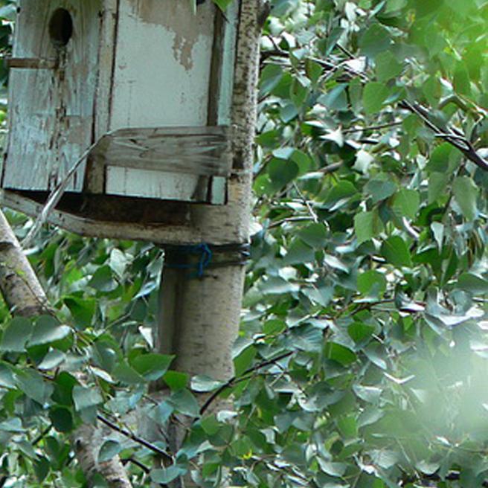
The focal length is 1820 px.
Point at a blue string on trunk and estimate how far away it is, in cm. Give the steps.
Pixel: (207, 257)
Endpoints: (164, 259), (249, 254)
Span in pixels = √((249 - 164)² + (259 - 254)²) = 85 px
Real span ≈ 9.6 cm
Depth = focal length · real span / span in pixels = 1820 · 9.6 / 85 = 205.6 cm
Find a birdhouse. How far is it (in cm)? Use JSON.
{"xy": [119, 103], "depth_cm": 205.5}
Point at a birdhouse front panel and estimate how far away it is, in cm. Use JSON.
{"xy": [53, 79], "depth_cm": 210.5}
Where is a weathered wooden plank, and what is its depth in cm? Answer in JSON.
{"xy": [161, 82], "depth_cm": 208.2}
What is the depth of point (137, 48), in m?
2.07
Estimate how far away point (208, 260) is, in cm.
204.3
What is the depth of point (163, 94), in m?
2.08
